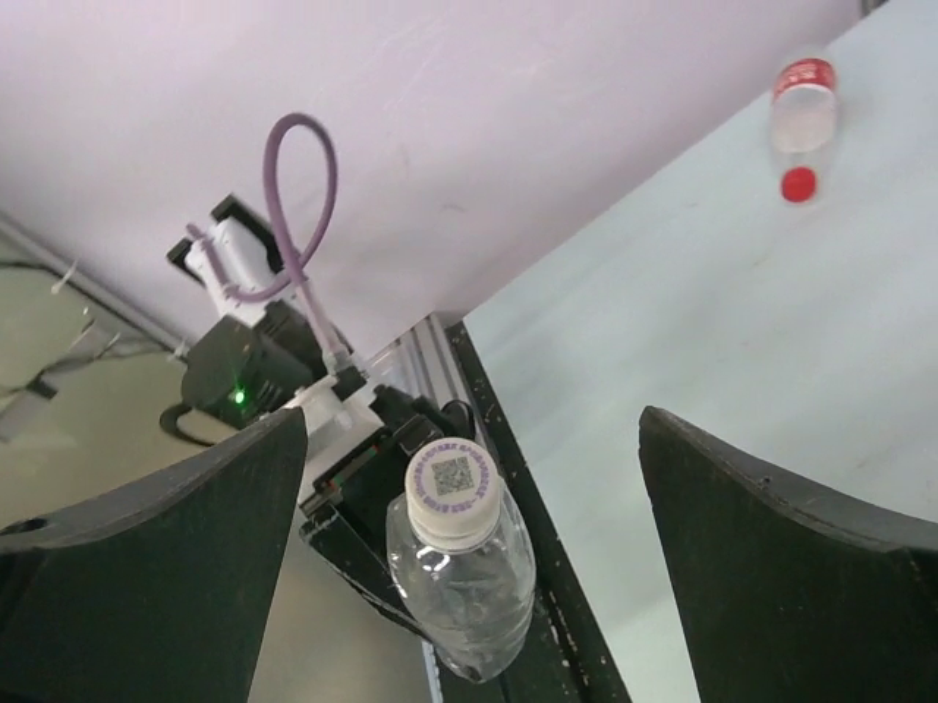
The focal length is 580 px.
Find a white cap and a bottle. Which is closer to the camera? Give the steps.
White cap: at (455, 486), depth ≈ 17.7 cm
Bottle: at (806, 87), depth ≈ 61.1 cm
Compare the depths: 17.7 < 61.1
Closer: white cap
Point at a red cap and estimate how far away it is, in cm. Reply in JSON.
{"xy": [799, 182], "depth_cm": 56.9}
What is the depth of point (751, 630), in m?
0.088
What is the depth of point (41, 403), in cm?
74.9
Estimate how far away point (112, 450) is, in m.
0.928
